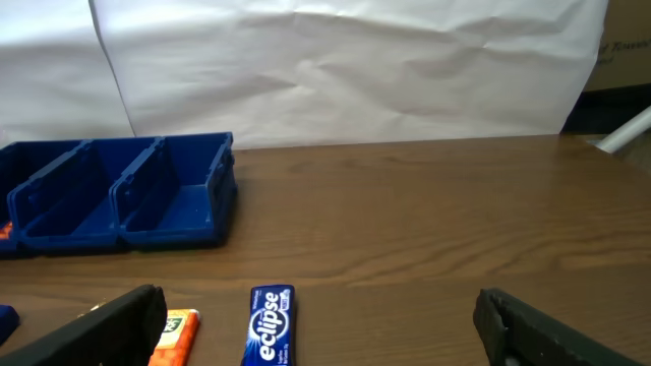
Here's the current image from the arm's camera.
Of the pair the spot at pixel (346, 28) and the spot at pixel (365, 244), the one farther out is the spot at pixel (346, 28).
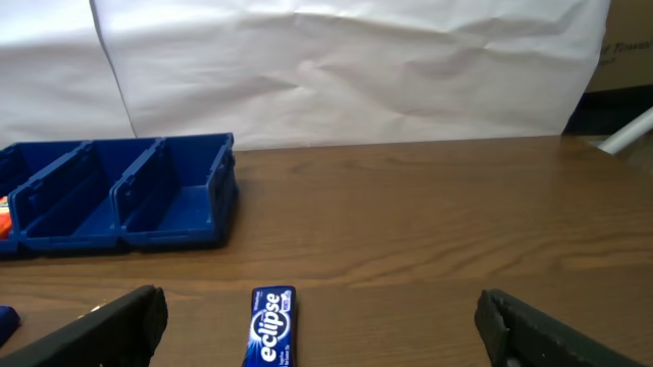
Of the pair the spot at pixel (89, 345) and the spot at pixel (194, 327), the one farther out is the spot at pixel (194, 327).
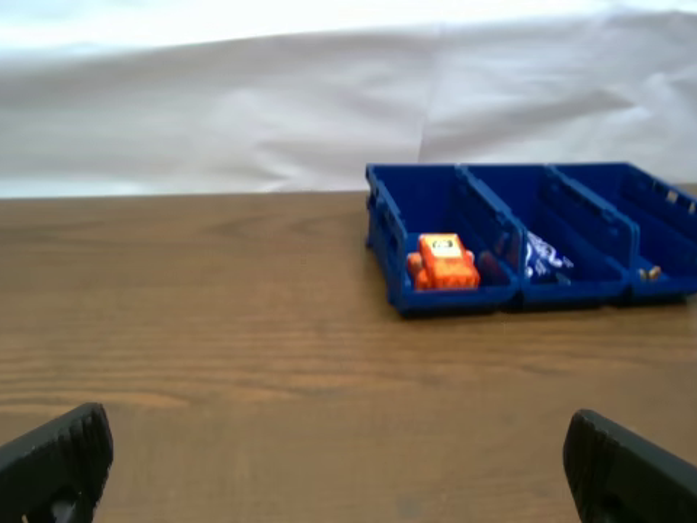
Of the pair the spot at pixel (51, 455) and the spot at pixel (655, 301), the one farther out is the spot at pixel (655, 301).
